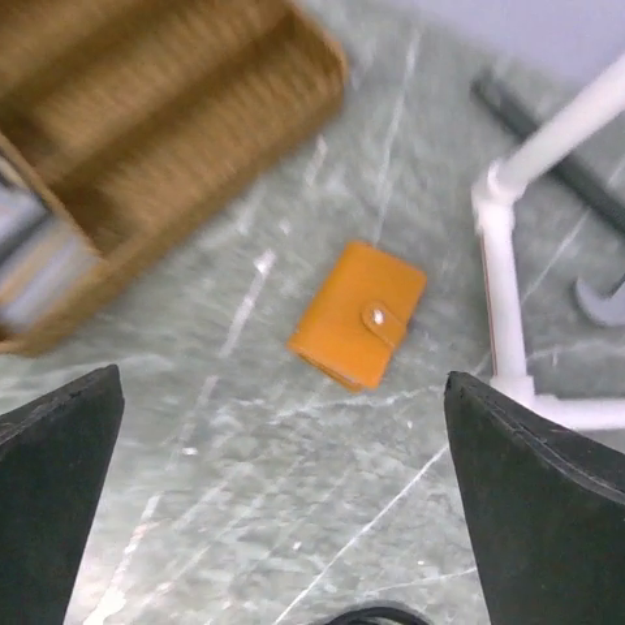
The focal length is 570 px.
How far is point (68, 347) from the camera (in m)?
0.46
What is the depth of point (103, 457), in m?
0.13
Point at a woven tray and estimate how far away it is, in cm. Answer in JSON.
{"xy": [186, 85], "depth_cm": 45.6}
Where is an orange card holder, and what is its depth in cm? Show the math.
Location: (350, 331)
Edges: (326, 374), (391, 255)
Apparent span = sqrt((391 - 326)**2 + (374 - 255)**2) = 136 px
Actual span ~ 11.2 cm
Depth = focal length * actual span / apparent span = 570 * 11.2 / 136 = 46.9 cm
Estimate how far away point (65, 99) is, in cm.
48.7
